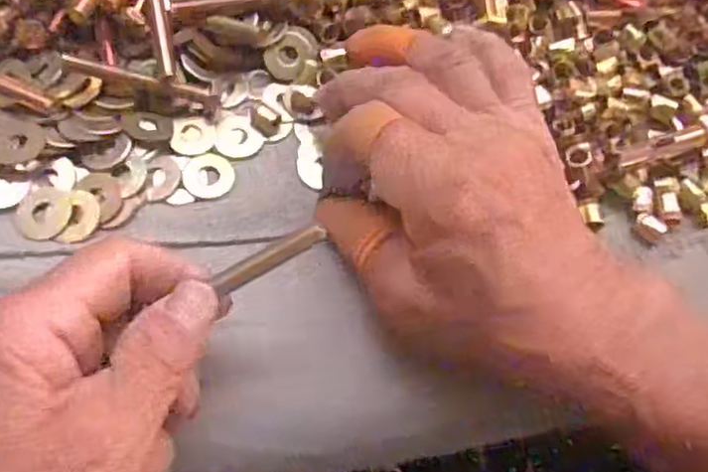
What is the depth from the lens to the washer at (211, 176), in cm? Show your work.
Edge pixels: (181, 176), (235, 176)
Actual size across the view ≈ 2.2 cm
Size in pixels = 235 - 181 = 54 px
Focal length ≈ 710 px
Distance = focal length · actual size / size in pixels = 710 · 2.2 / 54 = 28.9 cm
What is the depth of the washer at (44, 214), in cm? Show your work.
Edge pixels: (15, 214), (72, 214)
Actual size across the view ≈ 2.2 cm
Size in pixels = 72 - 15 = 57 px
Distance = focal length · actual size / size in pixels = 710 · 2.2 / 57 = 27.4 cm
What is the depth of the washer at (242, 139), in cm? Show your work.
Edge pixels: (215, 139), (264, 139)
Actual size across the view ≈ 2.1 cm
Size in pixels = 264 - 215 = 49 px
Distance = focal length · actual size / size in pixels = 710 · 2.1 / 49 = 30.4 cm
